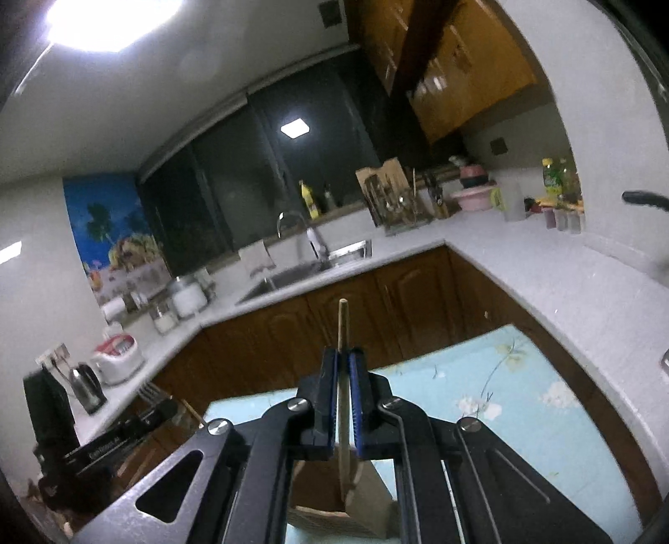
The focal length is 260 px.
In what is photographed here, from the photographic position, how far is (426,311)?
1.202 metres

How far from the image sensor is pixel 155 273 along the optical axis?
1829 millimetres

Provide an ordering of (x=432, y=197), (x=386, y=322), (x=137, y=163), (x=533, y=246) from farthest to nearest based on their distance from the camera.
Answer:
(x=137, y=163) > (x=432, y=197) > (x=386, y=322) > (x=533, y=246)

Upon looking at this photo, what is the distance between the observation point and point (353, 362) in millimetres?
102

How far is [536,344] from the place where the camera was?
1.355 ft

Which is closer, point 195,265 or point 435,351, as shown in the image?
point 435,351

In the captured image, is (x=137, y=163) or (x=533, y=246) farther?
(x=137, y=163)

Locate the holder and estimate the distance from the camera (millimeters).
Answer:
(368,506), 180 millimeters

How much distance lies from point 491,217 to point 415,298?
55.0 cm

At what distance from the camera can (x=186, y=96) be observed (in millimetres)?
1166

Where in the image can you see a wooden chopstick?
(343, 331)

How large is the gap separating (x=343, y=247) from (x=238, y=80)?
1491 mm

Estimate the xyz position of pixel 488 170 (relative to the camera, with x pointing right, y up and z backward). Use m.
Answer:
(0.939, 0.739, -1.314)

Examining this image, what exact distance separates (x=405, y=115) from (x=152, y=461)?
2.473 meters

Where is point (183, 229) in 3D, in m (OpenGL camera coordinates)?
(-1.383, 0.514, -1.934)

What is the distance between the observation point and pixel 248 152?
1.695m

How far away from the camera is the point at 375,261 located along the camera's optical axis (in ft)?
3.719

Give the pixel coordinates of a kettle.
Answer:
(86,387)

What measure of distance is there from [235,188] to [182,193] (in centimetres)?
55.1

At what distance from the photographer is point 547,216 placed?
0.651 metres
